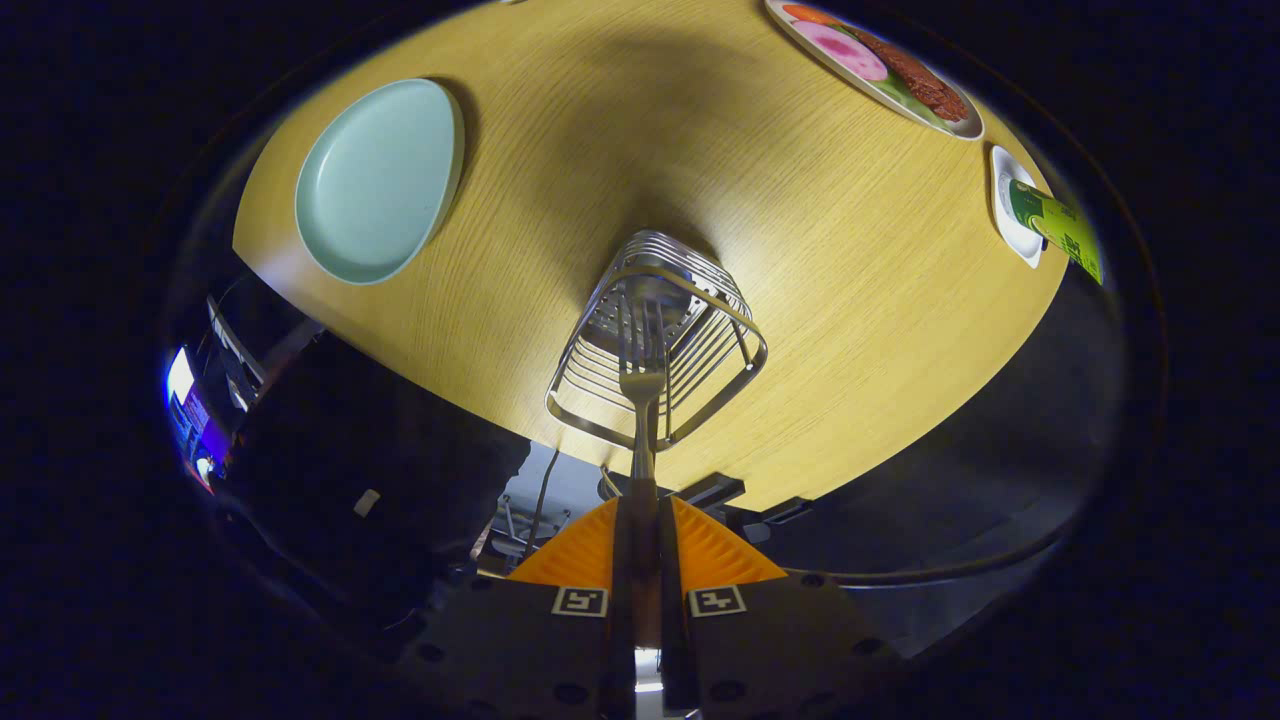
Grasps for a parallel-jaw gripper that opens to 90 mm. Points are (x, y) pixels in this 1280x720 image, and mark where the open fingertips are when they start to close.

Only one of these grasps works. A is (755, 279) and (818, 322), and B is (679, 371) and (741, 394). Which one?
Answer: B

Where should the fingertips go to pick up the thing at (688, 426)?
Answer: [[678, 357], [761, 377]]

